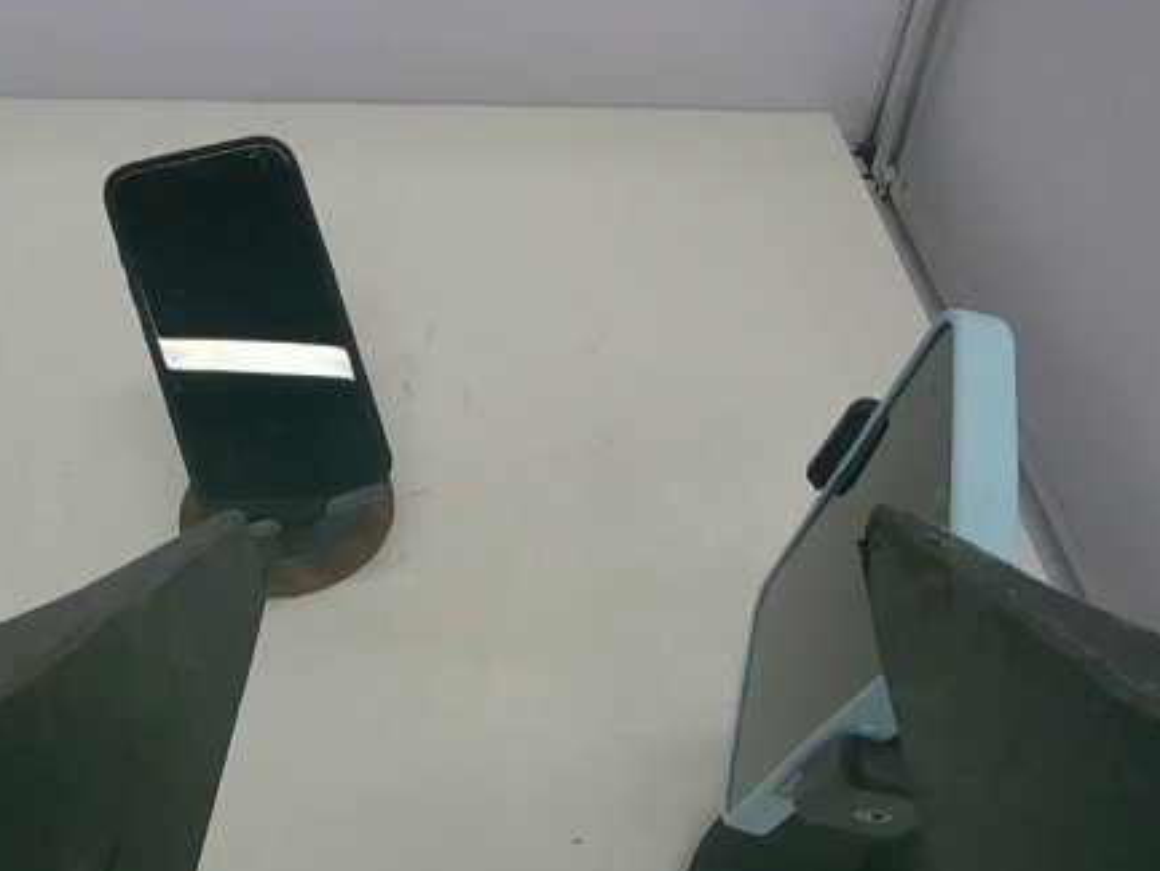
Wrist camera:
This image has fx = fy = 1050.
I'd like to know the width of the phone located at [234, 288].
Approximately 2.9 inches.

Give an estimate of the overall length of the phone located at [234, 288].
Approximately 5.7 inches.

